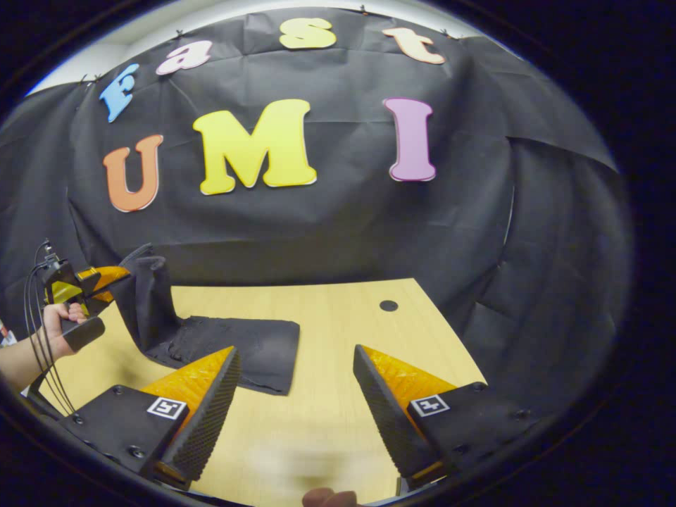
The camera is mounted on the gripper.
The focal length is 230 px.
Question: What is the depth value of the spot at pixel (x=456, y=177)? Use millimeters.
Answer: 666 millimetres

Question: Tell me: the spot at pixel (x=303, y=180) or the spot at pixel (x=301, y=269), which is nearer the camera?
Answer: the spot at pixel (x=303, y=180)

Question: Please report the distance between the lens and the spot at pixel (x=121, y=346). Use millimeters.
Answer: 346 millimetres

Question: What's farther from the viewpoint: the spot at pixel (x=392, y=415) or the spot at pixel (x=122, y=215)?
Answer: the spot at pixel (x=122, y=215)

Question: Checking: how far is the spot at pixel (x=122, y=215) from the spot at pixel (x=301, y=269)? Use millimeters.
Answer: 730 millimetres

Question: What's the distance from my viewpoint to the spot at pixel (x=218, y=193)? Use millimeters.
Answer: 587 millimetres

